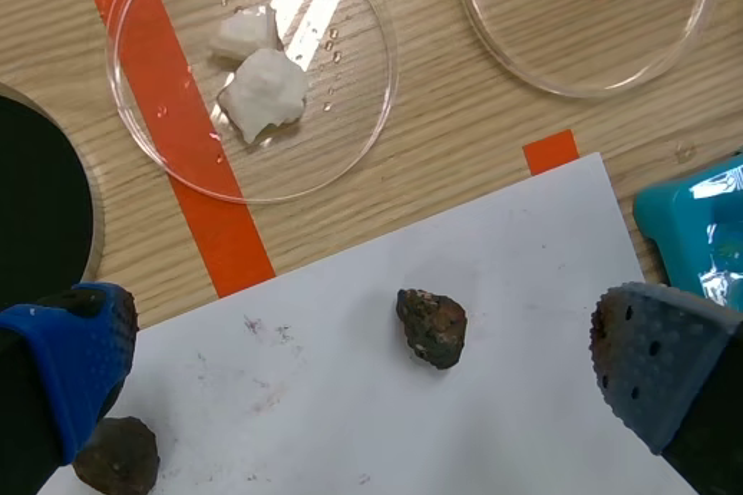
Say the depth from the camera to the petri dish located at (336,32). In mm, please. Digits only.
186
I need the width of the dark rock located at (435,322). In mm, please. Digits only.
18
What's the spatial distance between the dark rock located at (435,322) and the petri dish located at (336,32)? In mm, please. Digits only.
102
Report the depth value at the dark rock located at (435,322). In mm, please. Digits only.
168
